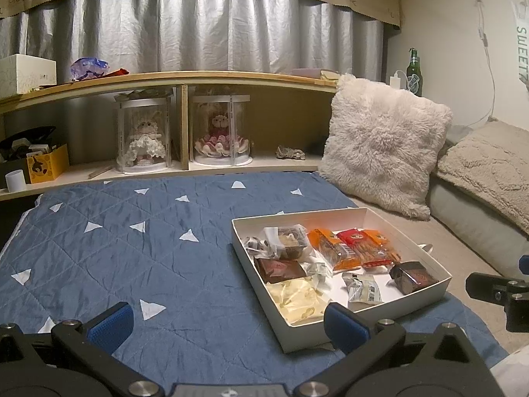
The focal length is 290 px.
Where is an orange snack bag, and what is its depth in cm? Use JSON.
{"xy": [337, 254], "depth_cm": 47.4}
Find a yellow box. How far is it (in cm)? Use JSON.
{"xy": [45, 167], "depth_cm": 75.7}
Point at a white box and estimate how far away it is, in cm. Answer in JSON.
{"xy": [307, 334], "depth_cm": 32.0}
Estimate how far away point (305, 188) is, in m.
0.759
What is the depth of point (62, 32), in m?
0.744
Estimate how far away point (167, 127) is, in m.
0.796
